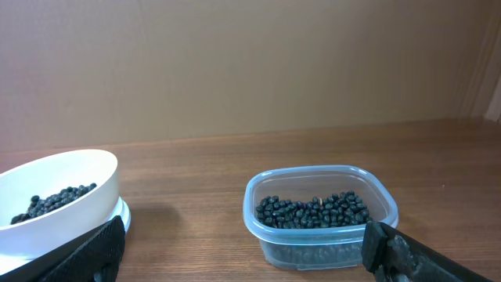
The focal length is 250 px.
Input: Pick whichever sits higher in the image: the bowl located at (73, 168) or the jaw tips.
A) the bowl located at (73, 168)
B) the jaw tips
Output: A
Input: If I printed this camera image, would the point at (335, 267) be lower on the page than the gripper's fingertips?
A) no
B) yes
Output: B
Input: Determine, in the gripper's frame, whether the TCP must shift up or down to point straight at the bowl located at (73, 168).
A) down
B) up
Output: A
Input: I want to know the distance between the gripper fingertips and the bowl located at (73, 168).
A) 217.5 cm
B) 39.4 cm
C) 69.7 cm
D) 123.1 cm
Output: B
